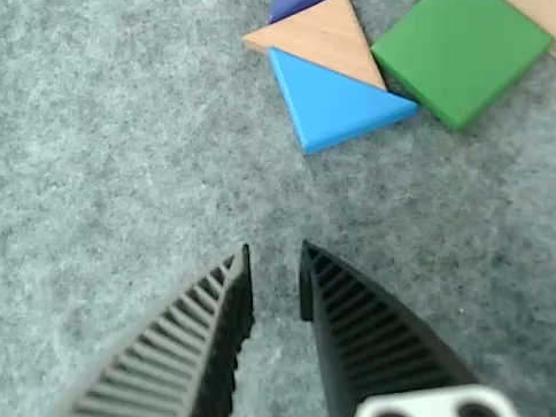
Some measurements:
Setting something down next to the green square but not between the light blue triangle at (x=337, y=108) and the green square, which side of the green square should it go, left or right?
right

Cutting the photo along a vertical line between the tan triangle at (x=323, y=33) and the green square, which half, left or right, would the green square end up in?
right

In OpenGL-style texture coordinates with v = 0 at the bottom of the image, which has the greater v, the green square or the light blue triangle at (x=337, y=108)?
the green square

